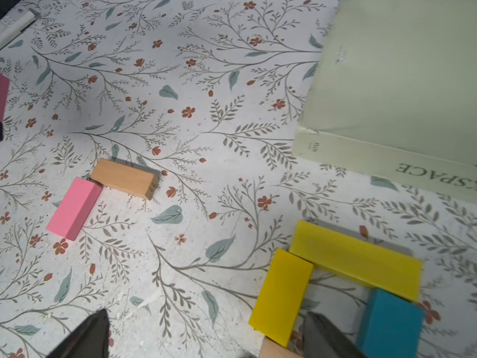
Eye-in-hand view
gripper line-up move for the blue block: 12.4 centimeters right, 6.9 centimeters down.
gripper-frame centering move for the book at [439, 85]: 19.2 centimeters right, 6.7 centimeters up.
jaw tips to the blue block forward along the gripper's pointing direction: 4.9 centimeters.
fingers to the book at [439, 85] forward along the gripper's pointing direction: 15.9 centimeters.
